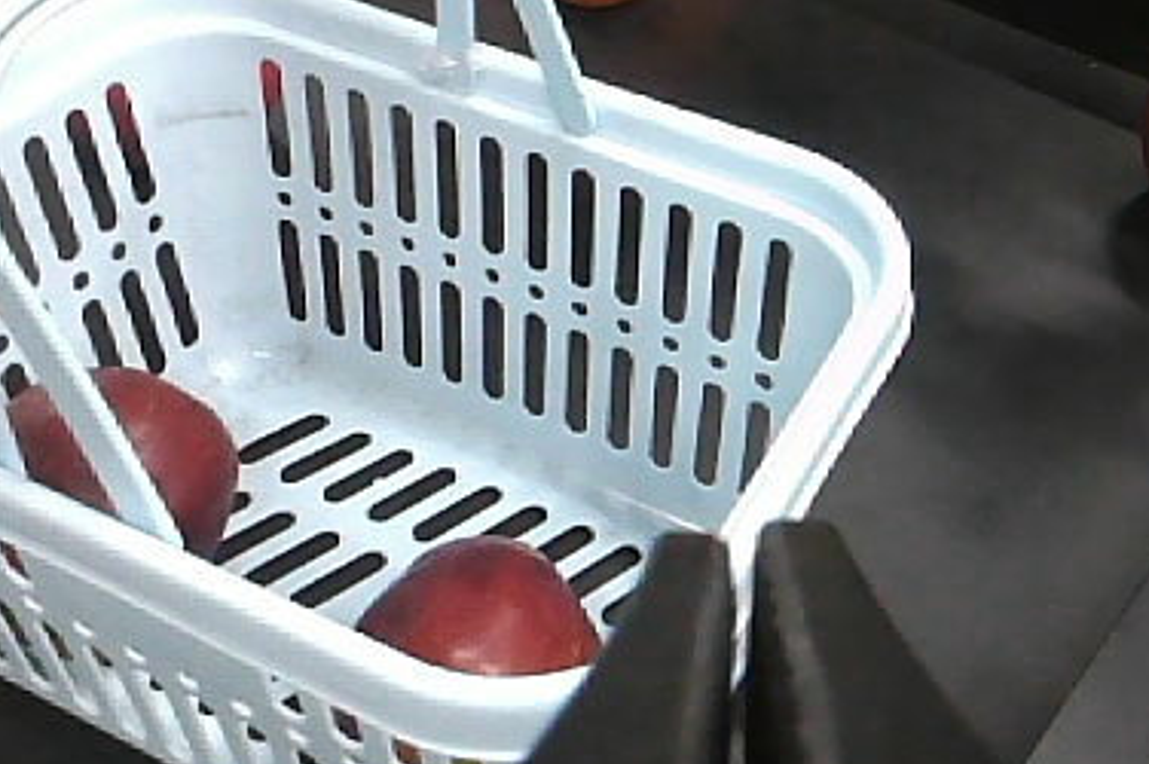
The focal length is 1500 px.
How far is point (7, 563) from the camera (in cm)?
37.3
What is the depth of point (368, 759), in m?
0.35
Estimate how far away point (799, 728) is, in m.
0.09
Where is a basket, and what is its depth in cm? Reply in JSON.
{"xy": [478, 291], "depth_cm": 49.8}
